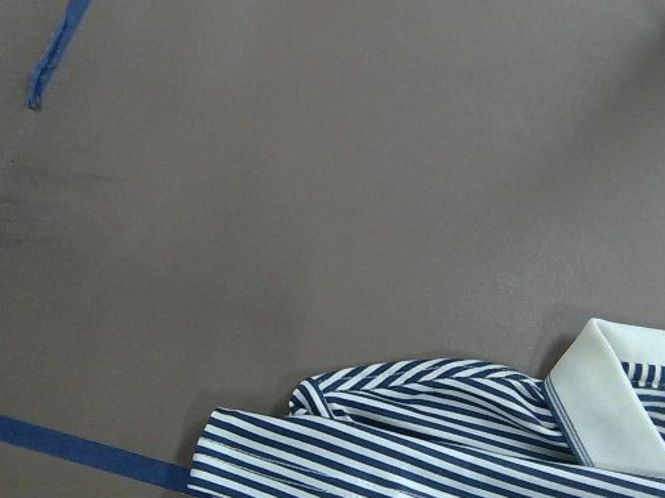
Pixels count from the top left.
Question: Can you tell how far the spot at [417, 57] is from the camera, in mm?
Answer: ~357 millimeters

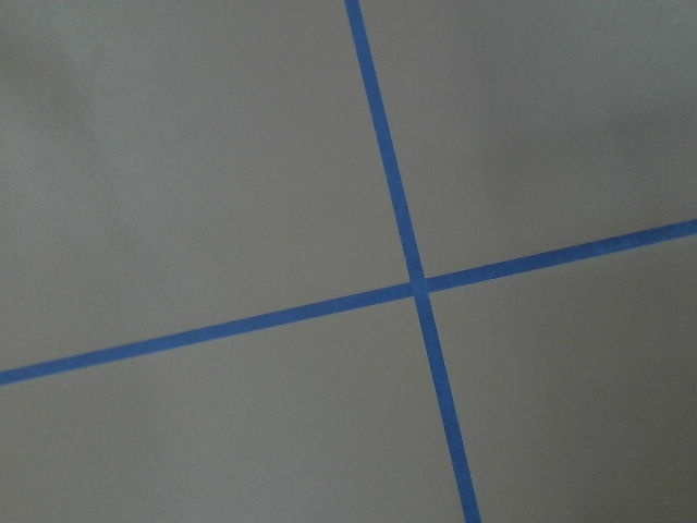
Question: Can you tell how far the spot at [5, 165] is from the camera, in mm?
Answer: ~380 millimeters

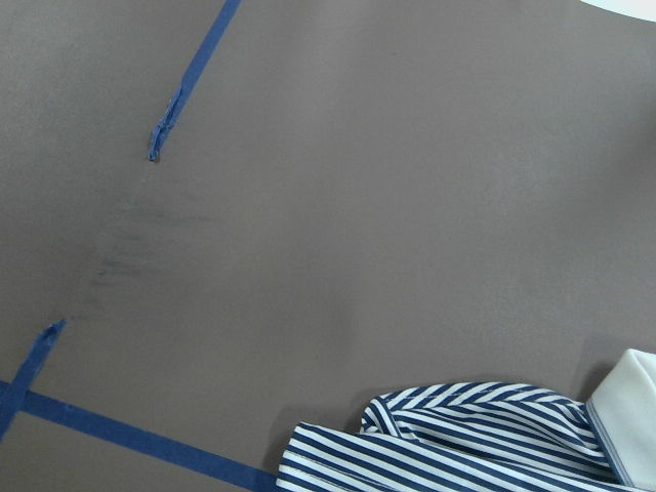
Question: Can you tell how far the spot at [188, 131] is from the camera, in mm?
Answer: ~296 millimeters

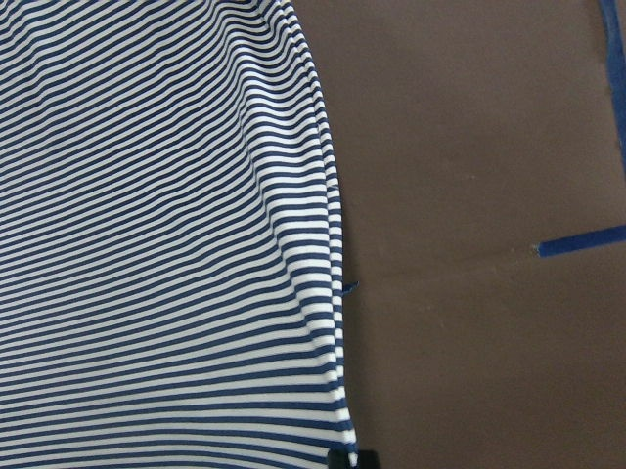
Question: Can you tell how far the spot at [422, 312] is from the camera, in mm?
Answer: ~301 millimeters

